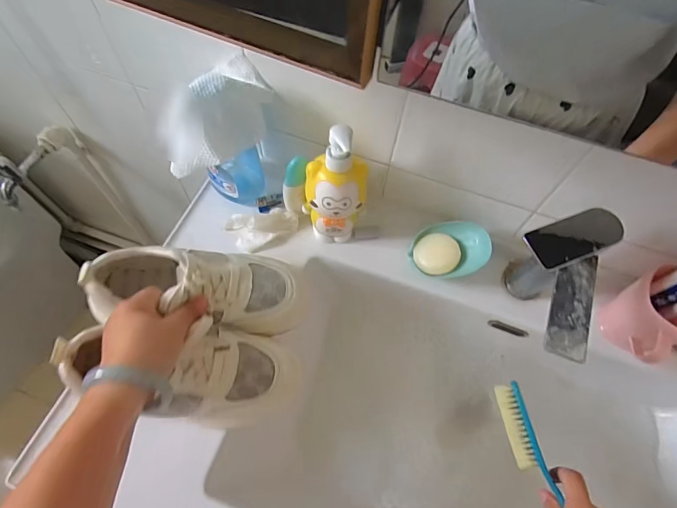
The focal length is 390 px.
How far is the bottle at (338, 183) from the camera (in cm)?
49.8
